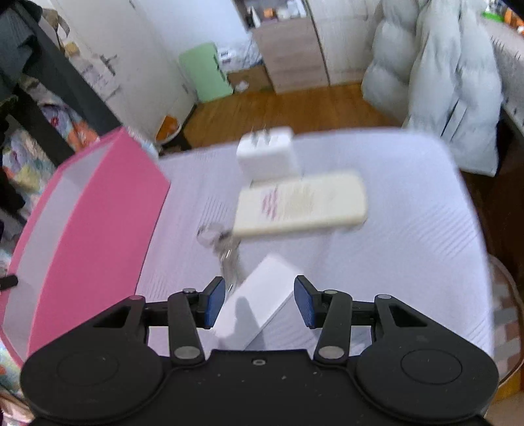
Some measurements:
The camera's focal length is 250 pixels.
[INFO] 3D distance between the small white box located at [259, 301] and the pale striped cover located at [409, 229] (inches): 5.6
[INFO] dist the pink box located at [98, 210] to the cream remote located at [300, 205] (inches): 7.9
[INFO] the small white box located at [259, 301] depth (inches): 7.7
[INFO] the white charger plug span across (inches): 2.1
